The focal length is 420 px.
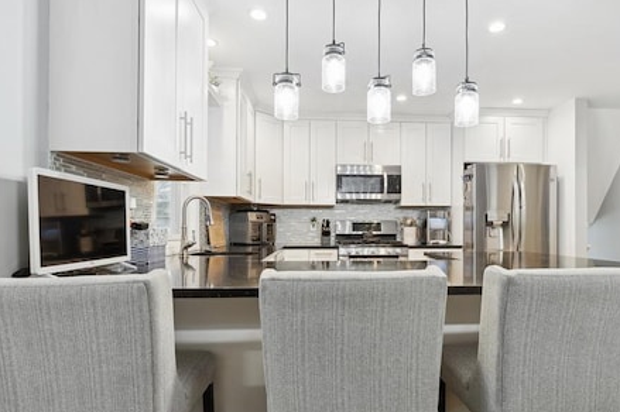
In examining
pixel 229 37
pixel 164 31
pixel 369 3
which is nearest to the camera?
pixel 164 31

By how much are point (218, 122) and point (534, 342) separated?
2941mm

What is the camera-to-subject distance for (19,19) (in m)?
1.45

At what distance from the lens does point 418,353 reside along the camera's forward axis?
39.7 inches

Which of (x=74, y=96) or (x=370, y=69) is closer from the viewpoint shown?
(x=74, y=96)

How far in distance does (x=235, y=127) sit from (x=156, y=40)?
5.86 ft

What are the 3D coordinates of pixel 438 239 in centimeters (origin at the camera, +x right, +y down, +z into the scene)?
(147, 38, 460)

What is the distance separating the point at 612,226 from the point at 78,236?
5545 mm

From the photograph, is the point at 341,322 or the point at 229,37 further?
the point at 229,37

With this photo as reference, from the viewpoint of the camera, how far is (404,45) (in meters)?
2.89

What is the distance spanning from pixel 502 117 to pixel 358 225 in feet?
6.43

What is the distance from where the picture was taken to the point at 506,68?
327 centimetres

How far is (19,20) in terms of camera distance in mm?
1452

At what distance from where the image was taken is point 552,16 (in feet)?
8.01

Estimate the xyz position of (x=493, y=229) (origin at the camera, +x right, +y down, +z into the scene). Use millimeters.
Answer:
(1873, 240, 4081)

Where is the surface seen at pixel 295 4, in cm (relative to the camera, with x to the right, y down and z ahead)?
(-7, -113, 244)

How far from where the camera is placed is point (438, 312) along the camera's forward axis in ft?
3.26

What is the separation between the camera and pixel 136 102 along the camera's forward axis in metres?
1.57

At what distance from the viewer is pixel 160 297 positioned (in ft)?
3.31

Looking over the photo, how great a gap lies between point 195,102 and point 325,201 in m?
2.51

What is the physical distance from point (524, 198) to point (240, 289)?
3.75 metres

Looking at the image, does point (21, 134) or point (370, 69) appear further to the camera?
point (370, 69)

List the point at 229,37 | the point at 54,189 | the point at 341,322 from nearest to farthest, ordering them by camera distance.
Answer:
the point at 341,322, the point at 54,189, the point at 229,37
